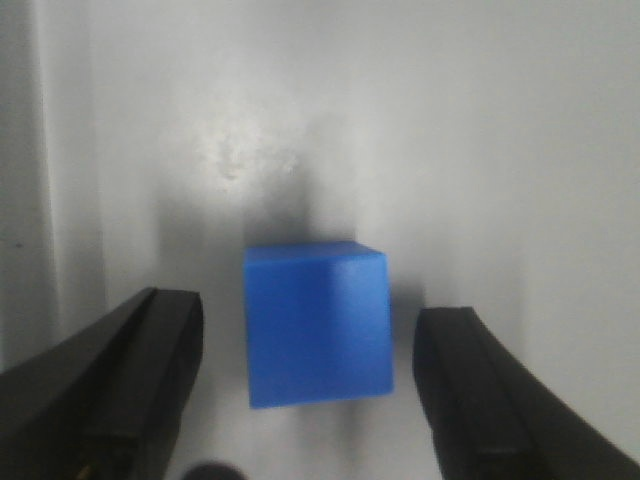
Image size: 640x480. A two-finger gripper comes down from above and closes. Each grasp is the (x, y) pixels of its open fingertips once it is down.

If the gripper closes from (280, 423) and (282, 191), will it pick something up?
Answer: Yes

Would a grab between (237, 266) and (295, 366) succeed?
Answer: No

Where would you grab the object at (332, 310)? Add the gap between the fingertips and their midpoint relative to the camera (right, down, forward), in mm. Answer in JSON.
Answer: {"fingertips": [[200, 313], [396, 301]], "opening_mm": 58, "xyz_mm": [-2, 26, 146]}

